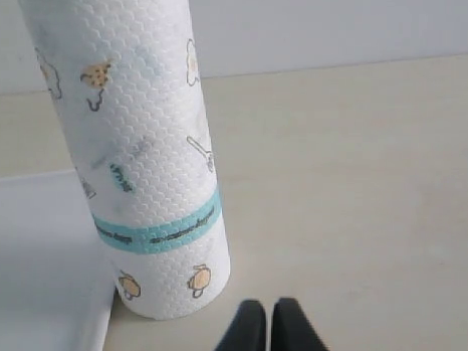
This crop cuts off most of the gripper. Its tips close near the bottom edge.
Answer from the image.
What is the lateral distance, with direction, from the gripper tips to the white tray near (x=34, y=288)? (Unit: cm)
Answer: 17.6 centimeters to the left
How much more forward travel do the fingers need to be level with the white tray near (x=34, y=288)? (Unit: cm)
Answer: about 23.0 centimeters
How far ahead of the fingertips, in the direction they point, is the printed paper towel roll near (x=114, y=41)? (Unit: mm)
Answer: about 141 millimeters
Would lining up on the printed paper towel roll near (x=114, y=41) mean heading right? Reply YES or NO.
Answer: NO
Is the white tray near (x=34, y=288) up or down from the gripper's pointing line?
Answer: down
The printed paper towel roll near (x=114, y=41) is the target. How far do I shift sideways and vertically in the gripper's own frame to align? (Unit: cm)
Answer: 7.1 centimeters to the left / 6.1 centimeters up
